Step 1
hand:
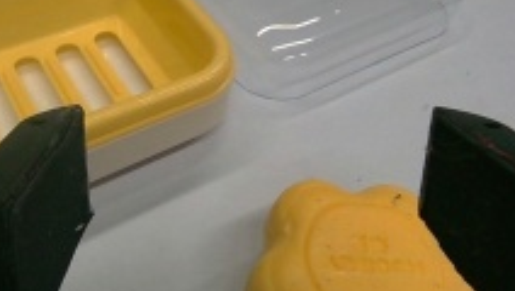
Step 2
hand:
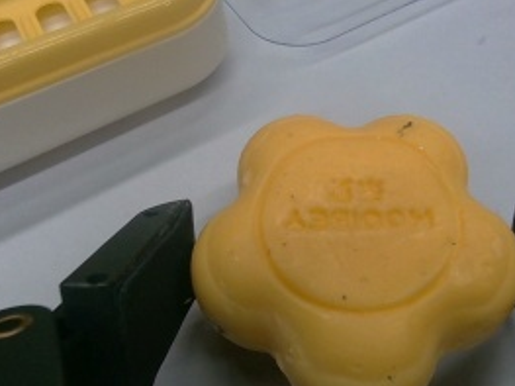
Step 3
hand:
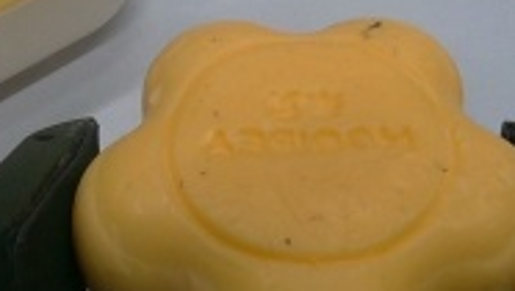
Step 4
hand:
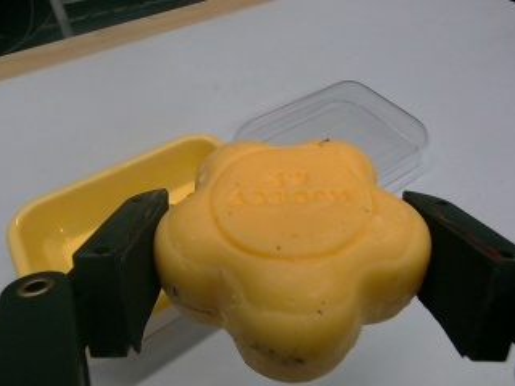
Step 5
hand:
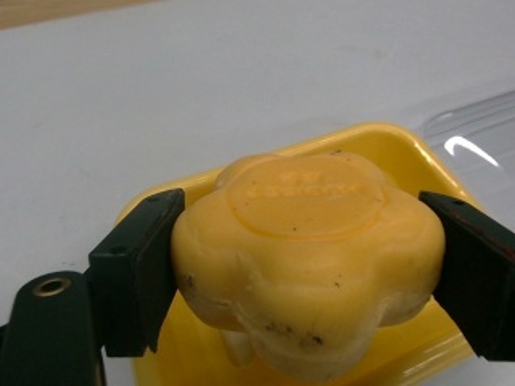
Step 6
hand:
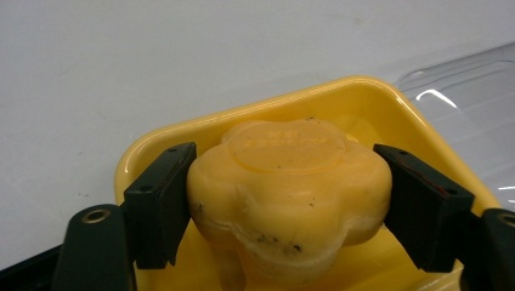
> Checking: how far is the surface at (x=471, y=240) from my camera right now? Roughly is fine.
0.06 meters
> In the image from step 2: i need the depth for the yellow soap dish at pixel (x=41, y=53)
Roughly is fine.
0.11 meters
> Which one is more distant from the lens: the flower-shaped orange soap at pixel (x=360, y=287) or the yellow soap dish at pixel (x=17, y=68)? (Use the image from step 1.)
the yellow soap dish
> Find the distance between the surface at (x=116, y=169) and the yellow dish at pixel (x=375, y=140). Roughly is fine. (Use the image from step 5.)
0.13 meters
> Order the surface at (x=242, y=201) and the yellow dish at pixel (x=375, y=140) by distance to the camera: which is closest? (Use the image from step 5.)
the surface at (x=242, y=201)
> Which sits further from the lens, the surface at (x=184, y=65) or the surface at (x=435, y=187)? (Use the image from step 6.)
the surface at (x=184, y=65)
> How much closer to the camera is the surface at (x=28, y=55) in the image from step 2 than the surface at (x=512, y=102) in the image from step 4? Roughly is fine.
0.21 meters
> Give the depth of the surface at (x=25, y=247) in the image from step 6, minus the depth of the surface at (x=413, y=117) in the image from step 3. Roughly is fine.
0.04 meters
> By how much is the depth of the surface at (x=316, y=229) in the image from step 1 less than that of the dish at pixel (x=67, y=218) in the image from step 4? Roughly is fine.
0.05 meters
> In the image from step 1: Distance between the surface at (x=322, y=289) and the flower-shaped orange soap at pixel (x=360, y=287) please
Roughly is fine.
0.01 meters
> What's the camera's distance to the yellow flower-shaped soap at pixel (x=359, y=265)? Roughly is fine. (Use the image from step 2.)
0.07 meters
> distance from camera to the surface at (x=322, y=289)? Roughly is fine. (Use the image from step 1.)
0.14 meters
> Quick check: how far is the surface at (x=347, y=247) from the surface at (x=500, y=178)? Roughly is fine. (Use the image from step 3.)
0.02 meters
